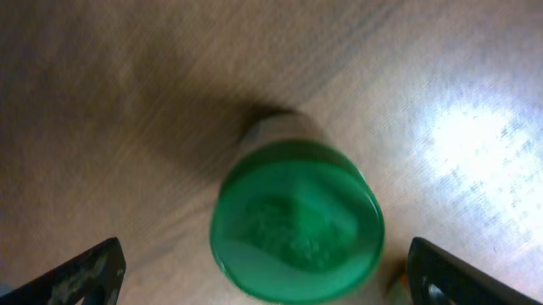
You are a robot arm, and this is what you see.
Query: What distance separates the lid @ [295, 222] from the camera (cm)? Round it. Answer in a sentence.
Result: In this image, the depth of the lid @ [295, 222] is roughly 10 centimeters.
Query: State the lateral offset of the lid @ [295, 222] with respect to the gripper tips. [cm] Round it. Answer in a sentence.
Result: The sideways correction needed to align the end effector with the lid @ [295, 222] is 1 centimeter to the right.
